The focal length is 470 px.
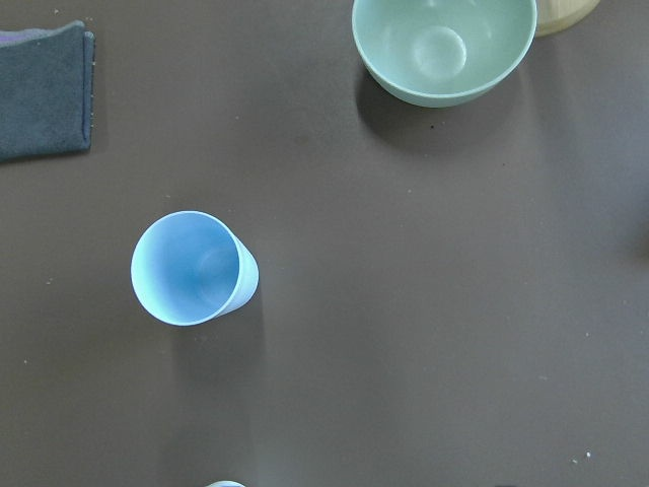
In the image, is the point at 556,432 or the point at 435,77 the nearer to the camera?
the point at 556,432

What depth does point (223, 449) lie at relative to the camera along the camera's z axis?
37.0 centimetres

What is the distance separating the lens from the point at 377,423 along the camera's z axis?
1.178 feet

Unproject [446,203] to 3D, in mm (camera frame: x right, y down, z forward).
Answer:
(98, -31, 380)

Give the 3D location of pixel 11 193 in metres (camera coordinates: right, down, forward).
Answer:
(-0.289, -0.045, 0.430)

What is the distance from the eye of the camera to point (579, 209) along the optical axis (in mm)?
367

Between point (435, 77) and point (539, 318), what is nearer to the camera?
point (539, 318)

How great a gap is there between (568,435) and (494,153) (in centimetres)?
22.1

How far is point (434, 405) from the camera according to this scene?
35.6cm

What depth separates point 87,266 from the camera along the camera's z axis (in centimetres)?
40.9

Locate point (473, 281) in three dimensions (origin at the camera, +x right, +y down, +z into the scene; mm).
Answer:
(115, 31, 368)

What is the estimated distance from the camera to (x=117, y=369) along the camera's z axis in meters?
0.391

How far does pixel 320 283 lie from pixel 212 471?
170 mm

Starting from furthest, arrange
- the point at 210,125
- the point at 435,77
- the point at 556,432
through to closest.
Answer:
the point at 210,125 > the point at 435,77 > the point at 556,432

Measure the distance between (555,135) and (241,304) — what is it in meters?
0.286

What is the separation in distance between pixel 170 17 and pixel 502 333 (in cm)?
40.5

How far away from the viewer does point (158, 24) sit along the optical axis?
0.440 m

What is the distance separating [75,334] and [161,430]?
0.112 metres

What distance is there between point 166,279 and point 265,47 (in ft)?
0.741

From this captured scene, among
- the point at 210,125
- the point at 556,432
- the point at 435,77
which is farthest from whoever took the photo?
the point at 210,125

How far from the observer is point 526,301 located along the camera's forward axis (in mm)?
360

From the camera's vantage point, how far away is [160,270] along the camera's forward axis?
342 millimetres
